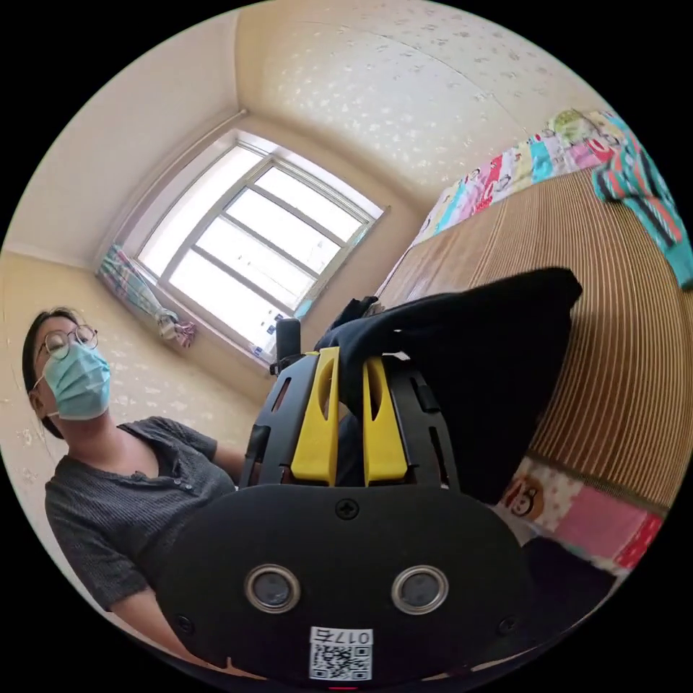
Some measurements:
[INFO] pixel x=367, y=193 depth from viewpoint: 184 centimeters
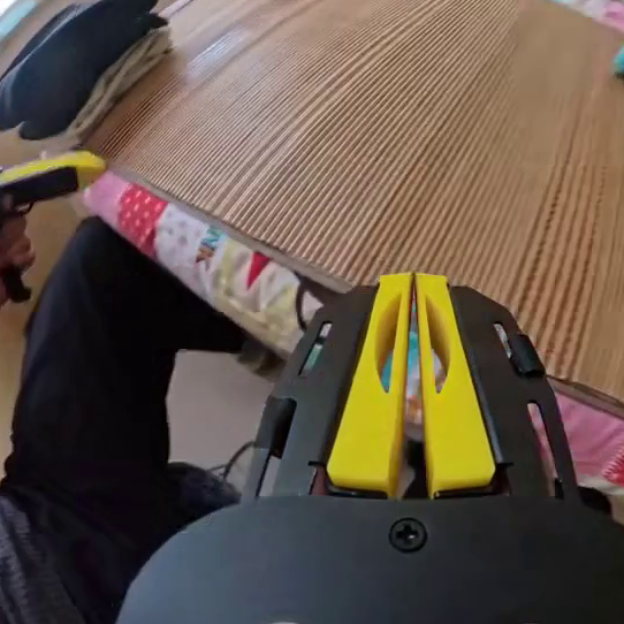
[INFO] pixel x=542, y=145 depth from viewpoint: 33 centimeters
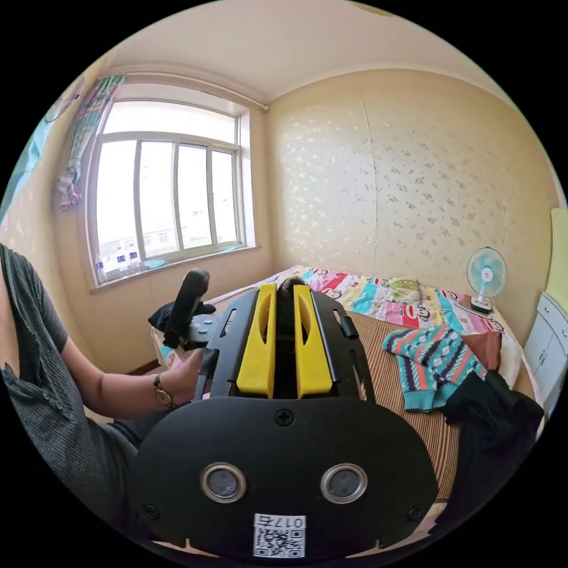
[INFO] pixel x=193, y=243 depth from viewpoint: 194 centimeters
